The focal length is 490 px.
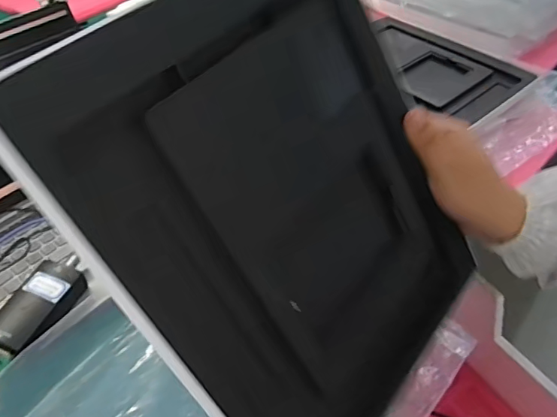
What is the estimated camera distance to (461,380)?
118.6 centimetres

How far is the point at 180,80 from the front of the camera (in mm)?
238

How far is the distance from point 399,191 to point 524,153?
0.424 m

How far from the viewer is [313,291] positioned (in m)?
0.301

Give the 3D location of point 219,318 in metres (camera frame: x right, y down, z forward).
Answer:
(-0.031, 0.059, 0.257)

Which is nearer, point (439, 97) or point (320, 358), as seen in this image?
point (320, 358)

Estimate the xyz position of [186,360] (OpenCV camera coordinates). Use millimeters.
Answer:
(-44, 74, 232)

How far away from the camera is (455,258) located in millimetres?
392

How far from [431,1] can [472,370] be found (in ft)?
2.780

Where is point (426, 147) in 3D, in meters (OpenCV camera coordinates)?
(0.109, -0.044, 0.366)

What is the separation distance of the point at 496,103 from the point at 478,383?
0.728 m

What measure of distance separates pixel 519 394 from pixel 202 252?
3.687 feet

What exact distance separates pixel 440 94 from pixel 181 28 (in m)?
0.681

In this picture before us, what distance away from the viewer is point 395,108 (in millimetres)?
360

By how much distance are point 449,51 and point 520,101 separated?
14.9 cm

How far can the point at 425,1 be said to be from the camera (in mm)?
983

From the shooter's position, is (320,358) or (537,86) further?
(537,86)

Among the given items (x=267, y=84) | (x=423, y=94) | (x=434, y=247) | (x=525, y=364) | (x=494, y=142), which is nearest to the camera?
(x=267, y=84)

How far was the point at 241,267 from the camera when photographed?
0.263 meters

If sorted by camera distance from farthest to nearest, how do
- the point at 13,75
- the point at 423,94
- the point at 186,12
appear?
the point at 423,94 → the point at 186,12 → the point at 13,75

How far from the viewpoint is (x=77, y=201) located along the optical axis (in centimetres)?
20.5

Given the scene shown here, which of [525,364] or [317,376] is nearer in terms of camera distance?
[317,376]

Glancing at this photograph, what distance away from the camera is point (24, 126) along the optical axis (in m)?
0.191
